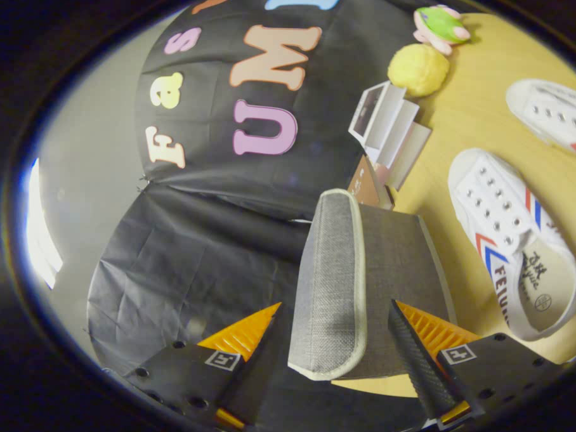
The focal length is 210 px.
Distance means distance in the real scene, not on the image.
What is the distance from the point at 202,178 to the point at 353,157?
86.8 centimetres

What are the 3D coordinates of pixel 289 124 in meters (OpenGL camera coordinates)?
(-0.015, 0.462, -0.845)

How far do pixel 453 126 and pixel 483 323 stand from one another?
0.349 meters

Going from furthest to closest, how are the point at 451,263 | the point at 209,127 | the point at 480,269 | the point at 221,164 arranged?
1. the point at 221,164
2. the point at 209,127
3. the point at 451,263
4. the point at 480,269

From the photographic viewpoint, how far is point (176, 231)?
1.041 metres

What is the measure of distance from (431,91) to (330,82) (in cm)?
49.0

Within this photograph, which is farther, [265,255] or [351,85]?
[265,255]

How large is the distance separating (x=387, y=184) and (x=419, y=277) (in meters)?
0.276

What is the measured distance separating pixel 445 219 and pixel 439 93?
0.316 meters

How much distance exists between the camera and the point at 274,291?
2.907ft

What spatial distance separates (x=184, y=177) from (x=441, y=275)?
4.423ft

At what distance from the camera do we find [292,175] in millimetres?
1058

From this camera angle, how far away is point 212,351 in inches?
2.79

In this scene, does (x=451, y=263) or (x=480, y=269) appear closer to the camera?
(x=480, y=269)

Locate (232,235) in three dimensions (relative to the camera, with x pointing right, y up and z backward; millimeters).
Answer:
(-305, -113, -1100)

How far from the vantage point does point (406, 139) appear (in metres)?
0.337

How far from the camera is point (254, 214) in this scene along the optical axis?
119.2cm

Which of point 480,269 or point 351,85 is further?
point 351,85

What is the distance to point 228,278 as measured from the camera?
0.903 m

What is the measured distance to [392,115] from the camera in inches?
13.06

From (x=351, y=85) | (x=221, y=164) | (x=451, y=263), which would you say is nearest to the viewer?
(x=451, y=263)

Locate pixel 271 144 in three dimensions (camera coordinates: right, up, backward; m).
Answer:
(-0.092, 0.387, -0.948)

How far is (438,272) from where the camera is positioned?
8.38 inches
